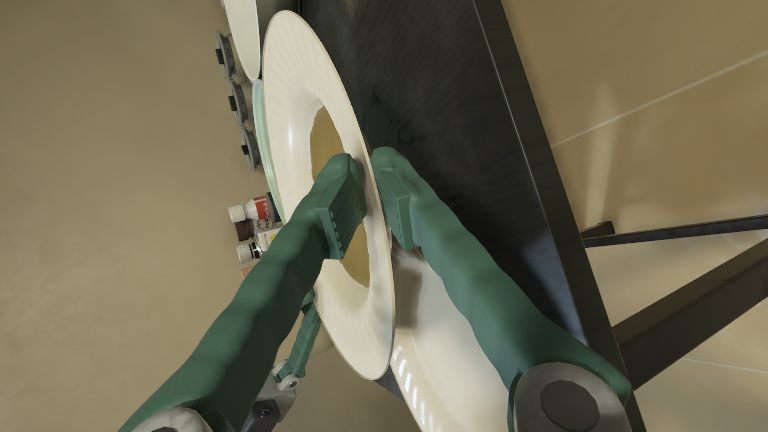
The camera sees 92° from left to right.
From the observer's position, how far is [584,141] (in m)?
0.986

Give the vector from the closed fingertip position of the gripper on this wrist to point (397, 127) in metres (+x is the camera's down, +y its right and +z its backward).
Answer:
(-0.062, 0.019, -0.153)

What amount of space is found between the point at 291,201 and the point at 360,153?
8.39 inches

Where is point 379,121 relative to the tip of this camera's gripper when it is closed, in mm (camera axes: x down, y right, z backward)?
(-74, 3, -182)

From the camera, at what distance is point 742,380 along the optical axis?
0.799 m

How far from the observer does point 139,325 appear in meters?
0.646

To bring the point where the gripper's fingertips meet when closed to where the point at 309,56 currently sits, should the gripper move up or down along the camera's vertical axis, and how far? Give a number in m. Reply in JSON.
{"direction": "up", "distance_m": 0.067}

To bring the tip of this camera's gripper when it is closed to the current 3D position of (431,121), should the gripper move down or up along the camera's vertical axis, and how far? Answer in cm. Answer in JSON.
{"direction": "up", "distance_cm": 5.5}

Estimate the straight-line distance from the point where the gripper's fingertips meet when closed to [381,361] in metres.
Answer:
0.107

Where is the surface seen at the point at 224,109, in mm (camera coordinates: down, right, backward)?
(-217, -326, -761)

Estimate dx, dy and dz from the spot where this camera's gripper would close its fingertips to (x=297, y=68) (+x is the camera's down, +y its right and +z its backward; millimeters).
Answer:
(-75, -46, -56)

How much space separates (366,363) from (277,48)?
21.8cm

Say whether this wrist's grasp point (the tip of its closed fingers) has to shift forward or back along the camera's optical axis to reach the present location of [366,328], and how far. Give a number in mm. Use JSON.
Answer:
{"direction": "forward", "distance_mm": 61}

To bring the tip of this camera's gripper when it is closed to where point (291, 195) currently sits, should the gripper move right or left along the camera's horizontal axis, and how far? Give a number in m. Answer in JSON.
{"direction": "left", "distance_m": 0.082}

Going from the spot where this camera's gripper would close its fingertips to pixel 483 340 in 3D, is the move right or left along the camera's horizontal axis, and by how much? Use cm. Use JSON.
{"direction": "right", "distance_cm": 3.4}

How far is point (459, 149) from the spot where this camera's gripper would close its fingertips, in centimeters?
10.7

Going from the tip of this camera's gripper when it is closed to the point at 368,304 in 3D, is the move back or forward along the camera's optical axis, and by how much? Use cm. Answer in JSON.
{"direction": "forward", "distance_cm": 5.1}

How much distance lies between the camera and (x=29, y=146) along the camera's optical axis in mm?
632

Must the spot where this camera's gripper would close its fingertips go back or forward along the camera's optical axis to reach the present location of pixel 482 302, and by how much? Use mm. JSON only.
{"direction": "back", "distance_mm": 83}
